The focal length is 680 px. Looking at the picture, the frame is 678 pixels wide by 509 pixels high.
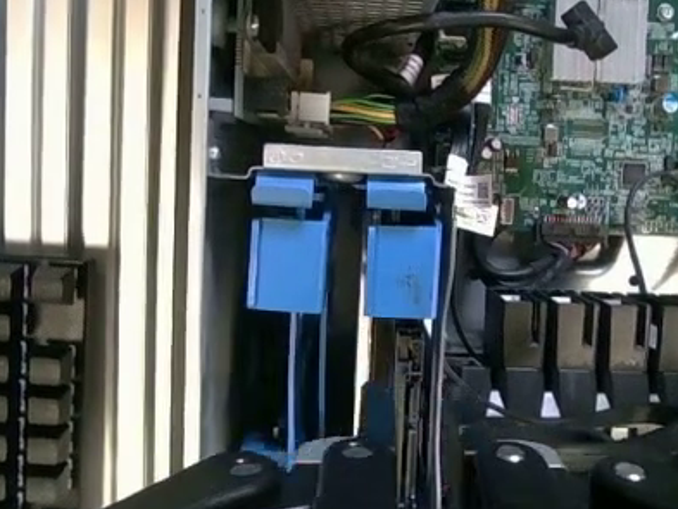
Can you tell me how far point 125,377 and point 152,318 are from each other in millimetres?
34

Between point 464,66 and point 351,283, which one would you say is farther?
point 464,66

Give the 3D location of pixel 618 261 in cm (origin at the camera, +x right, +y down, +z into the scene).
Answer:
(14.2, 0.3, 33.9)

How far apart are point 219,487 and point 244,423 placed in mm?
147

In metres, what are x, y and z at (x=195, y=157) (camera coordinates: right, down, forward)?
(-0.037, -0.025, 0.176)

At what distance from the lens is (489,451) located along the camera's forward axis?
112mm

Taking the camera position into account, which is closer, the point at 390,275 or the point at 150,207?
the point at 390,275

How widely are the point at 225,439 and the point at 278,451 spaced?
0.02m

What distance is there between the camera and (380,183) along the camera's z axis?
0.620ft

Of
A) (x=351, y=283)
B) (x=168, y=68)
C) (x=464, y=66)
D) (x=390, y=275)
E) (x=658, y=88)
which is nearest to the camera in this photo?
(x=390, y=275)

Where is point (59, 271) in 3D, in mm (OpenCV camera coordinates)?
(-132, 8, 326)

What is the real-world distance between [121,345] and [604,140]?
264 millimetres

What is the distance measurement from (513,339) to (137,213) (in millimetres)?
199

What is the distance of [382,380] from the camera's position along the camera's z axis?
201 mm

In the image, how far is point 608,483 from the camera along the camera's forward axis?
0.339ft

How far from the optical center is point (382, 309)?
0.633 feet

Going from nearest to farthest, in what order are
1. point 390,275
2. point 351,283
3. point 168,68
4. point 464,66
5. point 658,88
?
point 390,275 → point 351,283 → point 464,66 → point 658,88 → point 168,68

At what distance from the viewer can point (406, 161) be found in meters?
0.19

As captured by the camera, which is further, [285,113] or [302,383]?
[302,383]

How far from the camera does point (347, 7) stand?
23.4 centimetres

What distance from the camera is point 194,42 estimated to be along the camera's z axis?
171 millimetres

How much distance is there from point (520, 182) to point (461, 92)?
9.1cm

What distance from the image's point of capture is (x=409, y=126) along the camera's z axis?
0.26 m
